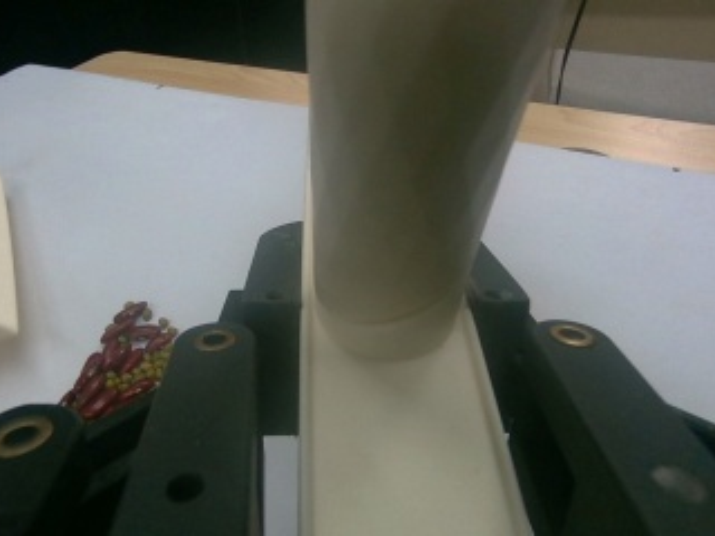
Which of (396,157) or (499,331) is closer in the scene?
(396,157)

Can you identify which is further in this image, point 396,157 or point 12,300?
point 12,300

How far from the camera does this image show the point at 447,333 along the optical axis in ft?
0.277

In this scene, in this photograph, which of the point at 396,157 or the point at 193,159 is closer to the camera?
the point at 396,157

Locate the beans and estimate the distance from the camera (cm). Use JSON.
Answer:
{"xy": [121, 358], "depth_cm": 19.9}

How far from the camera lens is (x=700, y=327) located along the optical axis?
0.198 metres

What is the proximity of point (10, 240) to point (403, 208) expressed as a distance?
0.285 meters

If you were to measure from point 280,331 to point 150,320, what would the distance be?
156 millimetres

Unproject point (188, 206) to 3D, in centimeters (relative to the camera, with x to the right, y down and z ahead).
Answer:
(-10.0, -3.6, 28.1)

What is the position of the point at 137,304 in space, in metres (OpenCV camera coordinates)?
(-0.104, 0.017, 0.222)

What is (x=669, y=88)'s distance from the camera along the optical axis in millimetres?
1230

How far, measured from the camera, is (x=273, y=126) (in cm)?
35.1

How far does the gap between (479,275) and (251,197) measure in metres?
0.211

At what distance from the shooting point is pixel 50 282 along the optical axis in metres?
0.239

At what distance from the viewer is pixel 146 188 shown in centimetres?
29.9

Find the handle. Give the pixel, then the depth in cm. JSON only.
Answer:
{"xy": [416, 157], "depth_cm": 6.1}

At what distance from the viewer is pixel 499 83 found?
56mm

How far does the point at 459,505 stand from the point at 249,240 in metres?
0.208

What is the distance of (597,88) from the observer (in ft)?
4.249
